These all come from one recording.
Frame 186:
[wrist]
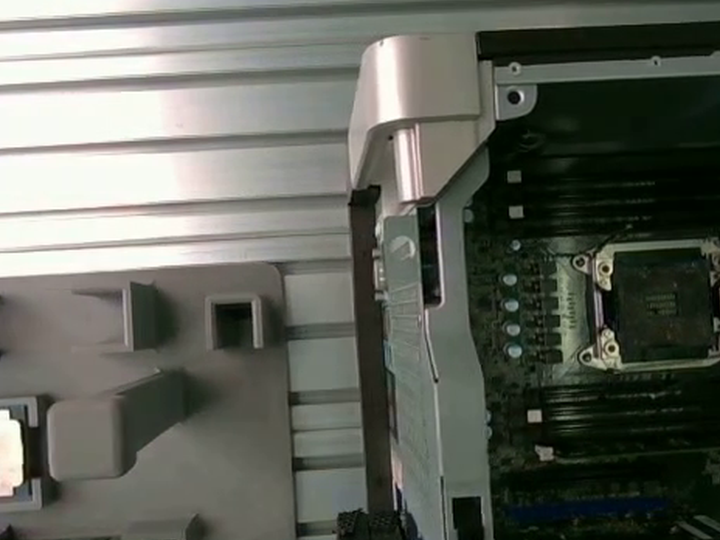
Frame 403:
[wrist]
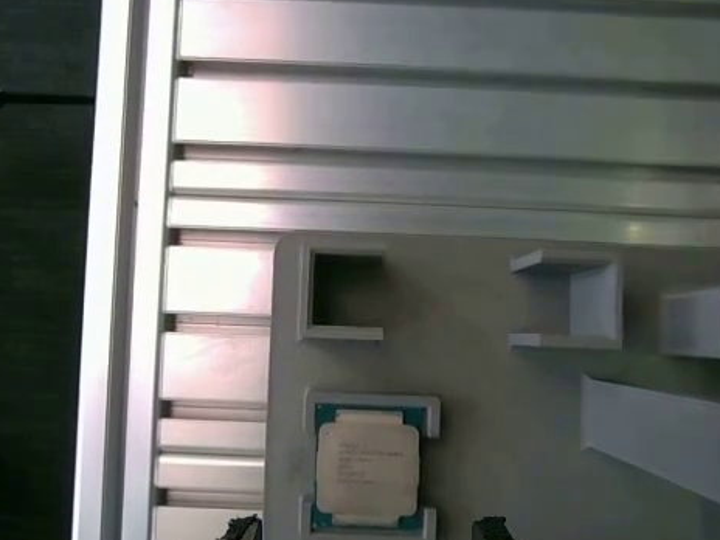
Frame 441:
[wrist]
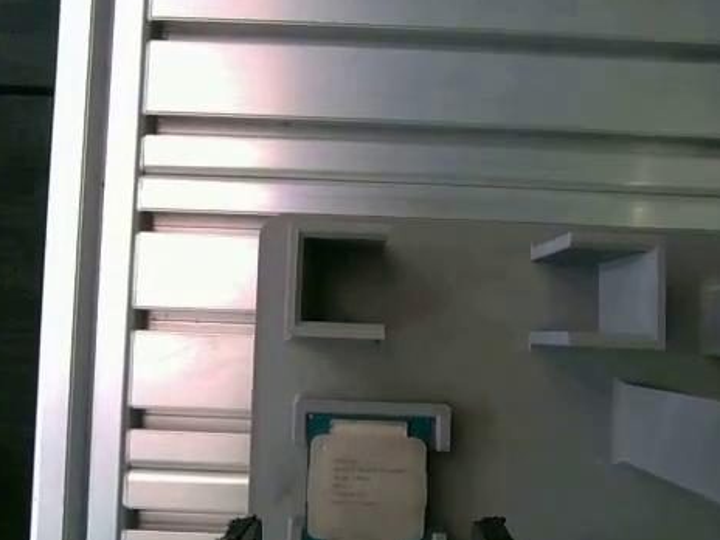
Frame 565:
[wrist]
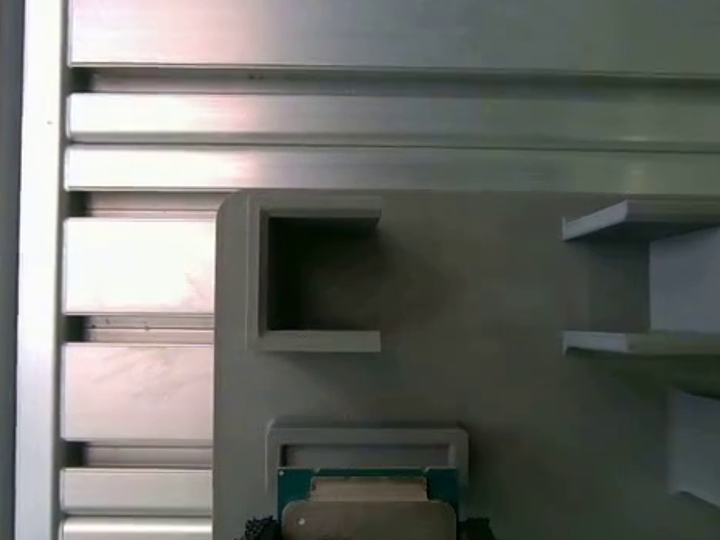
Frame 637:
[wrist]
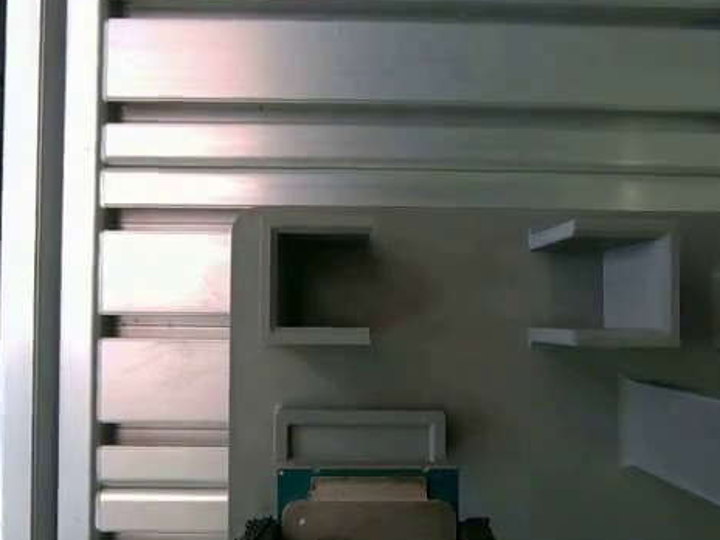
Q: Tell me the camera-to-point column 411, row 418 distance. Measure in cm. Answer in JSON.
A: {"estimate_cm": 20.9}
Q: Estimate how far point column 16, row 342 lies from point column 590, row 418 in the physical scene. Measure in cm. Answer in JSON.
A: {"estimate_cm": 21.1}
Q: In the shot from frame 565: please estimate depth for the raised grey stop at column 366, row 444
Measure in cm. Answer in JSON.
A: {"estimate_cm": 17.7}
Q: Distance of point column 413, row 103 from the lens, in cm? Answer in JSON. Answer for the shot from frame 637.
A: {"estimate_cm": 23.4}
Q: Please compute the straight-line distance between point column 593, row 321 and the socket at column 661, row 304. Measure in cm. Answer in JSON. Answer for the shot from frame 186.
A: {"estimate_cm": 4.2}
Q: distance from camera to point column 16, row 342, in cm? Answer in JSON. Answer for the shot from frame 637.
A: {"estimate_cm": 21.8}
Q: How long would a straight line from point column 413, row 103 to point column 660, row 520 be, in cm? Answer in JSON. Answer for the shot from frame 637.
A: {"estimate_cm": 17.8}
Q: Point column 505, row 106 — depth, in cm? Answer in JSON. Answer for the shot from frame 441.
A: {"estimate_cm": 25.8}
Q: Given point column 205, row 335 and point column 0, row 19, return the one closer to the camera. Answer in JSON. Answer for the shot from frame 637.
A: {"estimate": "point column 205, row 335"}
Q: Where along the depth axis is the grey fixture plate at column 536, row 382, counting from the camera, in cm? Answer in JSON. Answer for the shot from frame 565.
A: {"estimate_cm": 19.1}
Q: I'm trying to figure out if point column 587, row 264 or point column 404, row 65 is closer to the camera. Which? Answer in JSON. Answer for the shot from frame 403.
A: {"estimate": "point column 587, row 264"}
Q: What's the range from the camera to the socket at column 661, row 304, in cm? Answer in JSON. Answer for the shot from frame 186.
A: {"estimate_cm": 36.8}
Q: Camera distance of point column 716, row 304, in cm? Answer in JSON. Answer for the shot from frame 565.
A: {"estimate_cm": 16.4}
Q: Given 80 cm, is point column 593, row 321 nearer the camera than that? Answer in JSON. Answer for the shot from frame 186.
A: {"estimate": true}
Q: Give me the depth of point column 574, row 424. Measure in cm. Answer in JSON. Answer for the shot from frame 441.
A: {"estimate_cm": 24.3}
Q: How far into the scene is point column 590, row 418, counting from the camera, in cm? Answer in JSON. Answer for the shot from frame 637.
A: {"estimate_cm": 22.5}
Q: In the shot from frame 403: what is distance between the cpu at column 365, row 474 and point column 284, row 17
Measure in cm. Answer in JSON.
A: {"estimate_cm": 21.2}
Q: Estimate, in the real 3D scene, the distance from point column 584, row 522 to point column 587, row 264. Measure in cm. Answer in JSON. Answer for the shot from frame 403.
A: {"estimate_cm": 11.8}
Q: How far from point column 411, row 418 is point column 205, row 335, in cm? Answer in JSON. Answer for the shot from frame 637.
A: {"estimate_cm": 8.1}
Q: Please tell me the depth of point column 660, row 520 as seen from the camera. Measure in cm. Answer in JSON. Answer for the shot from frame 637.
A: {"estimate_cm": 22.4}
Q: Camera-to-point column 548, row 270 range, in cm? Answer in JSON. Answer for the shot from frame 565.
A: {"estimate_cm": 19.4}
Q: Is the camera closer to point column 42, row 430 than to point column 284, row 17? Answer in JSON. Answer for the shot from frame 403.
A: {"estimate": false}
